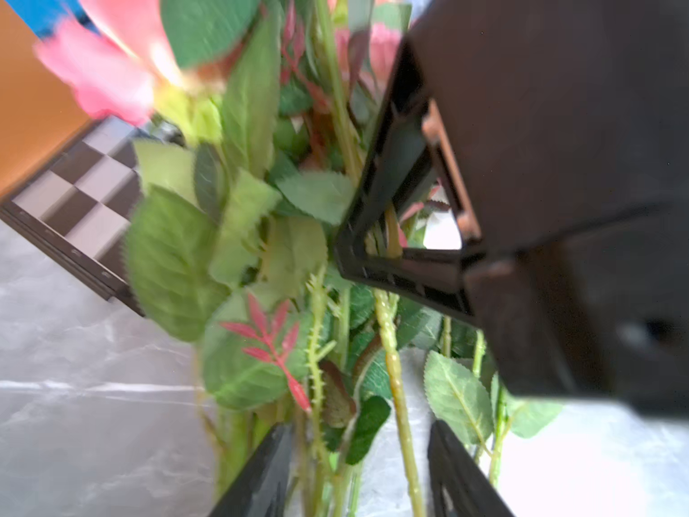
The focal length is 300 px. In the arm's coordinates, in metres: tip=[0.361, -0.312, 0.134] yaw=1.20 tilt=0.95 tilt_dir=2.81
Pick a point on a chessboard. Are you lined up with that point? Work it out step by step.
Chessboard: pixel (68, 209)
Where the gripper would land if lowered straight down: (368, 436)
Error right in the image ≈ -0.244 m
Error up in the image ≈ 0.154 m
Image right, in the arm's axes = (cos(yaw), sin(yaw)) = (cos(1.20), sin(1.20)) = (0.362, 0.932)
Image up, in the arm's axes = (-sin(yaw), cos(yaw)) = (-0.932, 0.362)
Move = error right × image right + error up × image up = -0.244 × (0.362, 0.932) + 0.154 × (-0.932, 0.362) = (-0.232, -0.172) m
Target = tip + move = (0.361, -0.312) + (-0.232, -0.172) = (0.129, -0.484) m
Distance to move = √((-0.232)² + (-0.172)²) = 0.289 m
Lined up (within 0.02 m)? 0.289 ≥ 0.02, so no
